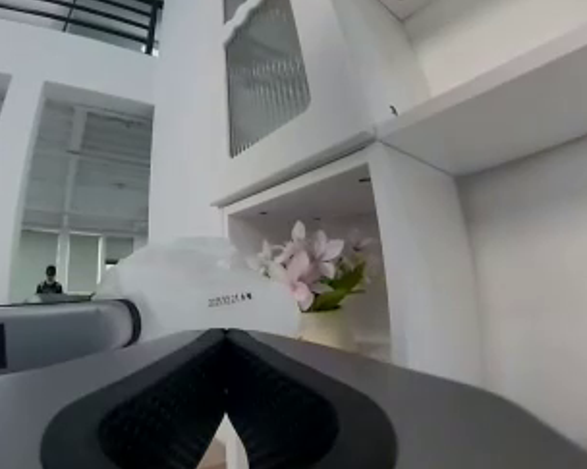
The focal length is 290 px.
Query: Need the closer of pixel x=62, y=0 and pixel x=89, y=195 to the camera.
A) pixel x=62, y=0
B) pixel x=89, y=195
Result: A
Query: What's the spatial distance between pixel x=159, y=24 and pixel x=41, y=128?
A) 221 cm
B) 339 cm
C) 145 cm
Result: C
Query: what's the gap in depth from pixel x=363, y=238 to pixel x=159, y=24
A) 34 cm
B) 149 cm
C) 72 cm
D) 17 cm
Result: B
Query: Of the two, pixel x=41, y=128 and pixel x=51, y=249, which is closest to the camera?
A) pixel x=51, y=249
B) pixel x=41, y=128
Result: B
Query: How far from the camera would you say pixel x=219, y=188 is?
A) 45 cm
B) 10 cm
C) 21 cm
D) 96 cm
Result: A
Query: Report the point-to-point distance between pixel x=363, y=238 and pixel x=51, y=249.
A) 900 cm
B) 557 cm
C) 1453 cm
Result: B
